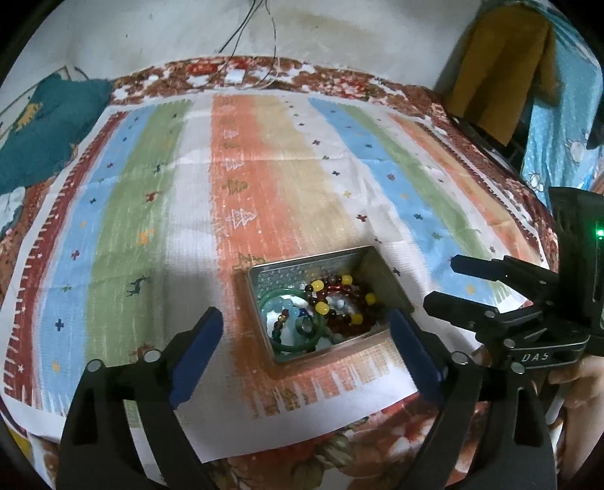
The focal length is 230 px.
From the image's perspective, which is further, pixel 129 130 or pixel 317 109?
pixel 317 109

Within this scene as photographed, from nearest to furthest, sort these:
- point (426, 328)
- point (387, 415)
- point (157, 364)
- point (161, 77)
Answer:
1. point (157, 364)
2. point (387, 415)
3. point (426, 328)
4. point (161, 77)

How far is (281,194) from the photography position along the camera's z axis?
0.365m

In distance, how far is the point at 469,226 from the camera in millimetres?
441

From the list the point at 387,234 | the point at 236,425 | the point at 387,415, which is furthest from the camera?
the point at 387,234

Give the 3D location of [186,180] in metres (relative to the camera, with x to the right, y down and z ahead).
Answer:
(-0.200, -0.116, 0.341)

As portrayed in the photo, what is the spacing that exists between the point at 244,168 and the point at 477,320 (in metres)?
0.399

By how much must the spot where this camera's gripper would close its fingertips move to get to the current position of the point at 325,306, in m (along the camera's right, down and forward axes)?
(0.021, 0.024, 0.105)

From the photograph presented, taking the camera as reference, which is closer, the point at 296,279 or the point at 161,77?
the point at 296,279

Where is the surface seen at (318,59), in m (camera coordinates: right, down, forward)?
(0.058, -0.917, 0.842)

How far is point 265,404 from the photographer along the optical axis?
0.596 ft

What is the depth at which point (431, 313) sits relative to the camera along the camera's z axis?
0.450ft

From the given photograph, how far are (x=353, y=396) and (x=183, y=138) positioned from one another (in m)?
0.551

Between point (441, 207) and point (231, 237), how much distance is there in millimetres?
441

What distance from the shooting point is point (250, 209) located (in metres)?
0.333

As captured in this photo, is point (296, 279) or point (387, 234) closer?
point (296, 279)

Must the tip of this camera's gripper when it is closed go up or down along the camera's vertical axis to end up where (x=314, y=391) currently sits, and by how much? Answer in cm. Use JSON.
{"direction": "down", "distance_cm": 10.7}

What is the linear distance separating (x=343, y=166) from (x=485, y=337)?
420mm

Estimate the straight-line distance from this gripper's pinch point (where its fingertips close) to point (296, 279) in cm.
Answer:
11.3

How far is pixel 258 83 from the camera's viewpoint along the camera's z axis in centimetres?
68.9

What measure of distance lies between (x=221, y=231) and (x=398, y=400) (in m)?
0.304

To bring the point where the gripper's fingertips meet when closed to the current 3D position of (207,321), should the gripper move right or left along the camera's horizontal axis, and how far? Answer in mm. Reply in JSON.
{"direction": "left", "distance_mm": 44}

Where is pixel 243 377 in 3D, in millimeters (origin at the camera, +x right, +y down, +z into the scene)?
(-61, 124, 194)

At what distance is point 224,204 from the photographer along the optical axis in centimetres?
32.7

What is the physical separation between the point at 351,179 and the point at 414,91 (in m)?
1.025

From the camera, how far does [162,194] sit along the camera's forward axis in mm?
312

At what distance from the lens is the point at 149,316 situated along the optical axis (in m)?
0.201
